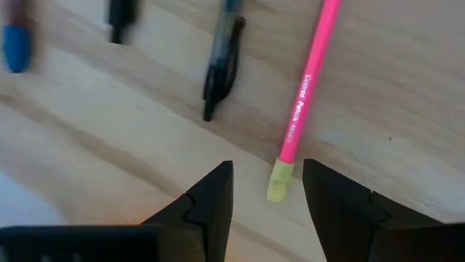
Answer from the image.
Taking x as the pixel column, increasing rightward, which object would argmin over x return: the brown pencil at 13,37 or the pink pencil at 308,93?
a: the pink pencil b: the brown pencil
b
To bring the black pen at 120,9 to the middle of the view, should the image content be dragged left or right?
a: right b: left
a
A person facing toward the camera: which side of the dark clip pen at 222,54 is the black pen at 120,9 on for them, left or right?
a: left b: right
b
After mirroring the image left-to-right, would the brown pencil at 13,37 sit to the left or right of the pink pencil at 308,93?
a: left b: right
b
